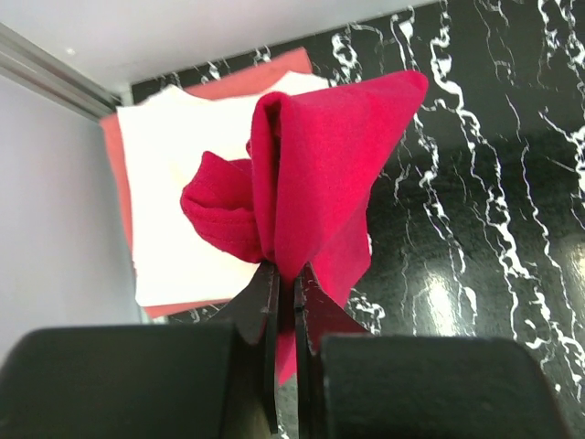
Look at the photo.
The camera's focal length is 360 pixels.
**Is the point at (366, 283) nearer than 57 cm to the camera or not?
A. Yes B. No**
A.

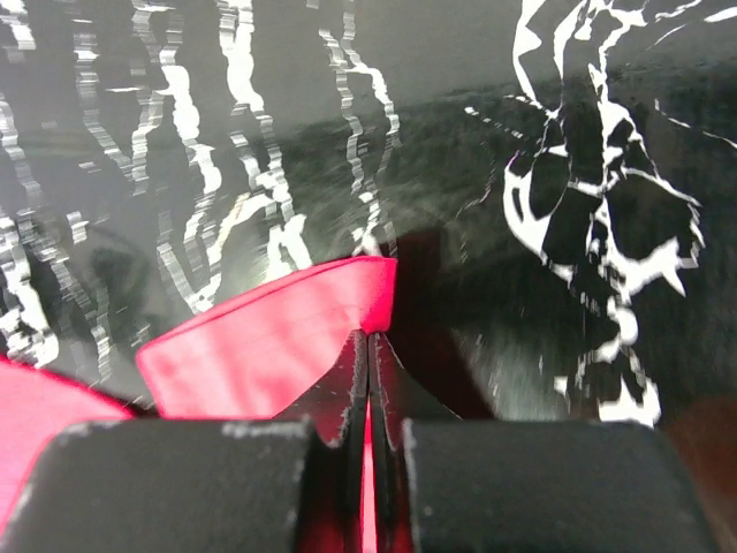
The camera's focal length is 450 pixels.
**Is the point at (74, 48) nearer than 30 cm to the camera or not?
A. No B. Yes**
B.

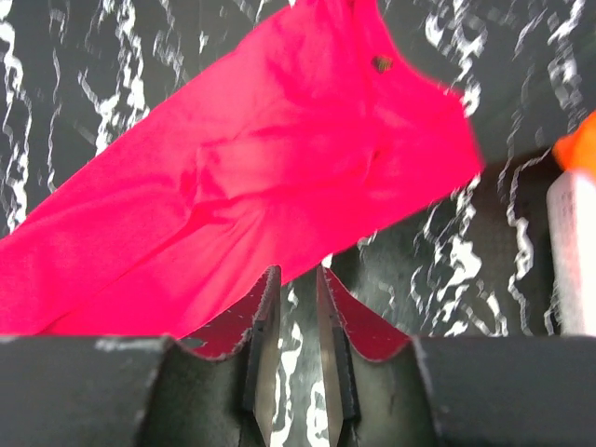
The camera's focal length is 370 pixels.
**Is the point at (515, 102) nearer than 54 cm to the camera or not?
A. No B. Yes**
B.

